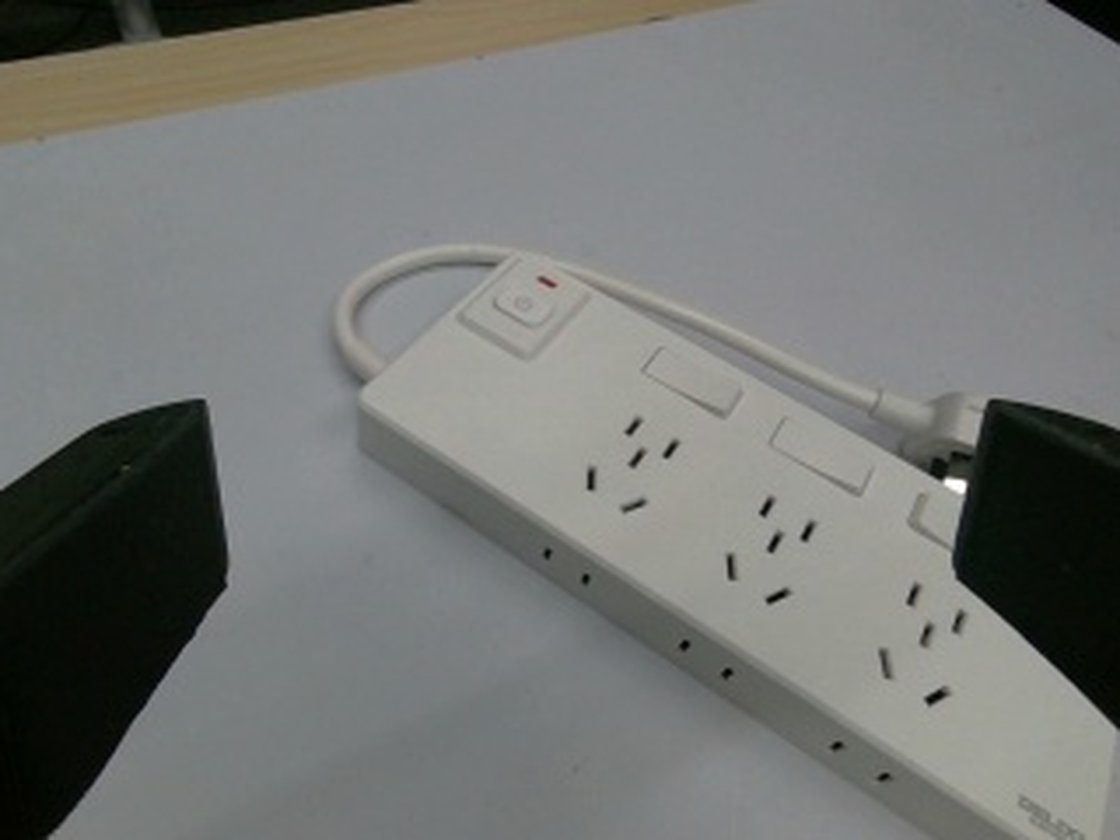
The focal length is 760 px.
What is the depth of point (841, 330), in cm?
29.0
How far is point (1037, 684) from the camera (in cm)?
19.3
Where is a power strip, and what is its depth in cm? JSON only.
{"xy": [754, 537], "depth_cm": 20.8}
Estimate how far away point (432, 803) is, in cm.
18.3
